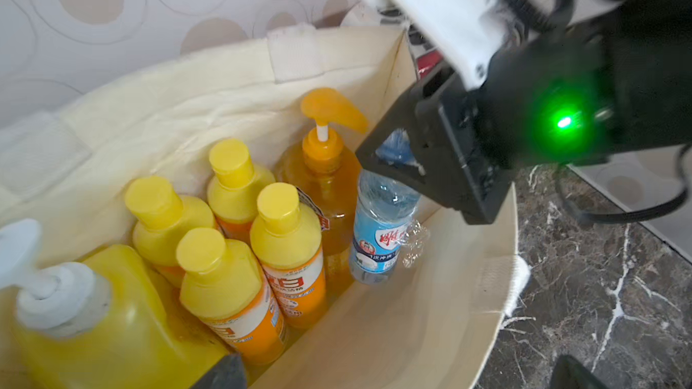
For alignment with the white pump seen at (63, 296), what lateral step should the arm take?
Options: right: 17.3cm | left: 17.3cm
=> left: 17.3cm
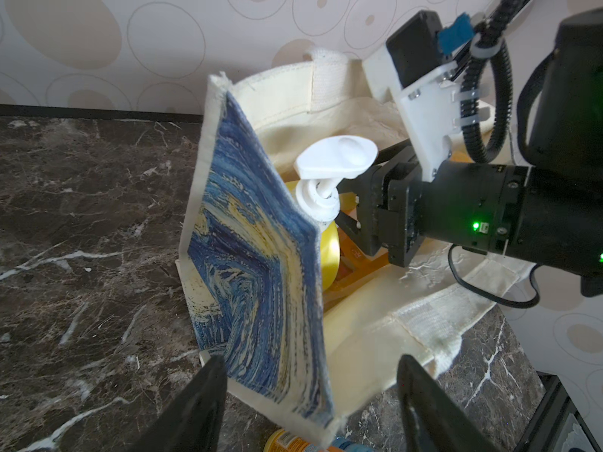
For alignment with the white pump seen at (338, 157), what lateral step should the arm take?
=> Right: 1.4cm
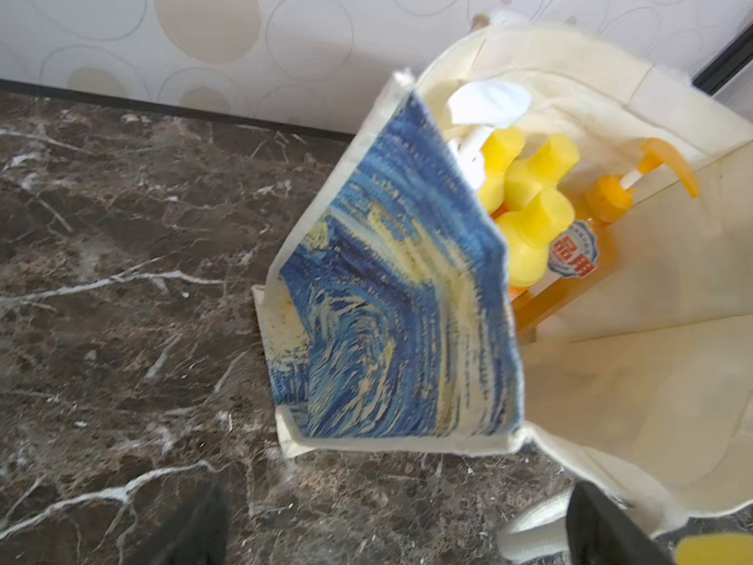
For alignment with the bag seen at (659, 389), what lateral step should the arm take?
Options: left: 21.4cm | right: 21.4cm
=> right: 21.4cm
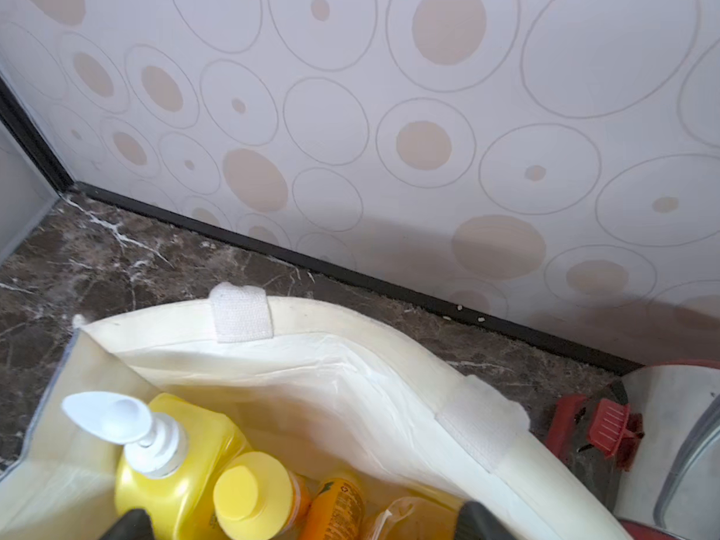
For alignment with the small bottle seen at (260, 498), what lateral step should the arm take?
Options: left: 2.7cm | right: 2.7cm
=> left: 2.7cm
